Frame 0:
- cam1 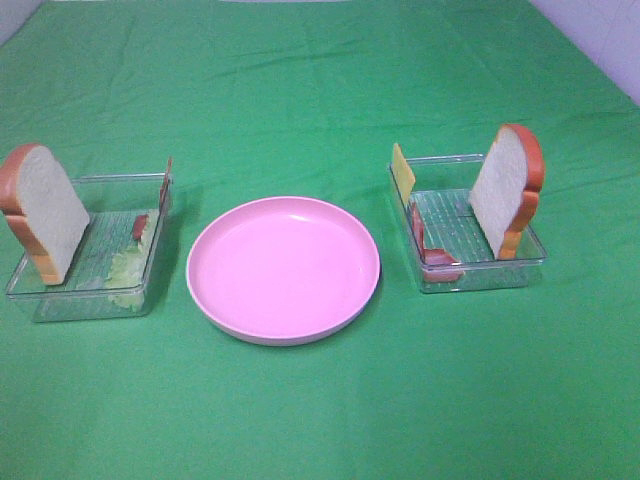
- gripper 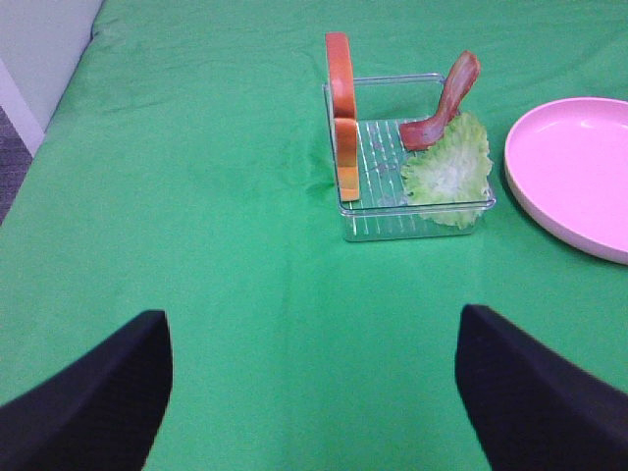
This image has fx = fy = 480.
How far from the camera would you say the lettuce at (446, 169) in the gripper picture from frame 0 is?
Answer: 19.1in
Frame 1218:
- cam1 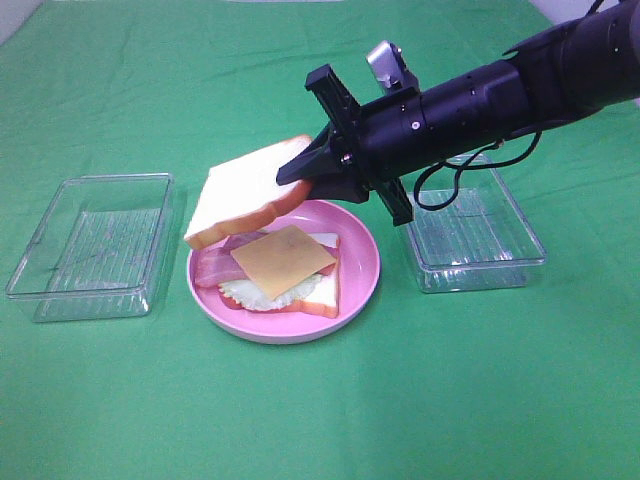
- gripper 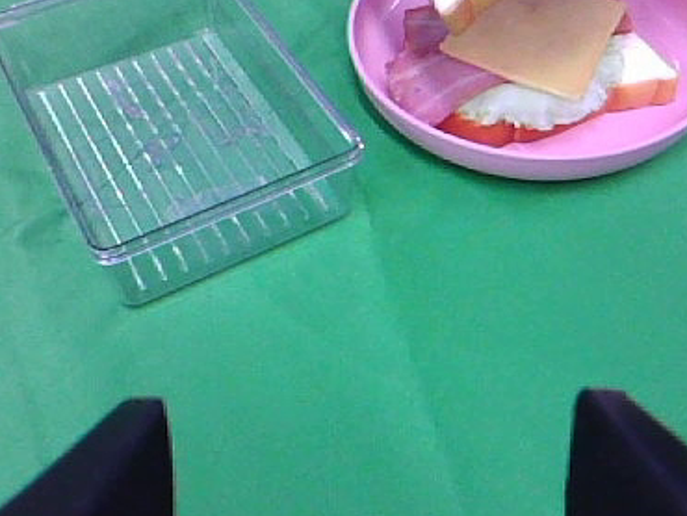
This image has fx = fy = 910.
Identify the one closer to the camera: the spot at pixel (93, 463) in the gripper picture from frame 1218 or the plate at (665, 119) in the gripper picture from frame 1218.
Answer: The spot at pixel (93, 463) in the gripper picture from frame 1218
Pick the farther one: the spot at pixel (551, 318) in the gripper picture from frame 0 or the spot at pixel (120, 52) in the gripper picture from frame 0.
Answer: The spot at pixel (120, 52) in the gripper picture from frame 0
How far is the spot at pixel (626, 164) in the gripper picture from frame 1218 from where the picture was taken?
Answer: 18.1in
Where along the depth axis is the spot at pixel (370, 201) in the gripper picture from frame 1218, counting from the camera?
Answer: 18.5in
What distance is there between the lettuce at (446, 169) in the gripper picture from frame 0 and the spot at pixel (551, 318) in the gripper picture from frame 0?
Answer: 6.6in
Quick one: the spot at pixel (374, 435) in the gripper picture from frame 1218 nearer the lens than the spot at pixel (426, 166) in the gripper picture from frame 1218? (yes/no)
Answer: Yes
